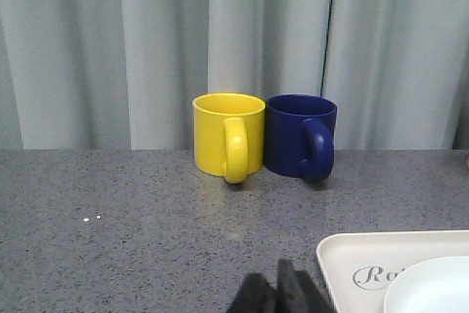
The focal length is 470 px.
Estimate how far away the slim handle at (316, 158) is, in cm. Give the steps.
Physical size ≈ 7.0 cm
Opposite edges: (315, 181), (319, 121)
Size in pixels = sqrt((319 - 315)^2 + (181 - 121)^2) = 60 px
Depth = focal length * physical size / size in pixels = 470 * 7.0 / 60 = 54.8 cm
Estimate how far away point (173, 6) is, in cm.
58.3
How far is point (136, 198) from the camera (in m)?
0.522
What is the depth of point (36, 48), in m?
0.573
